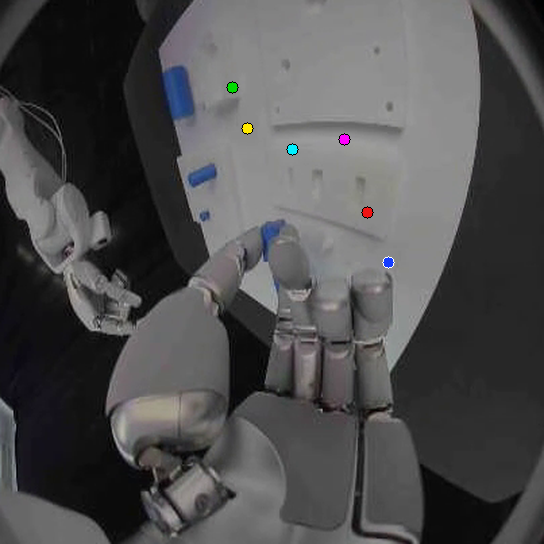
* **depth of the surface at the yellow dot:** 171 mm
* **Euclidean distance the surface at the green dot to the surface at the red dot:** 156 mm
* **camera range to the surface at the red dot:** 127 mm
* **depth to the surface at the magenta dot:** 119 mm
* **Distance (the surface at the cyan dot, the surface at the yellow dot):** 60 mm
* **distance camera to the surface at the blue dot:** 137 mm
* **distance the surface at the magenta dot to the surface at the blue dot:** 85 mm
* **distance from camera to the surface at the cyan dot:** 146 mm
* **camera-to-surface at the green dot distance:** 146 mm
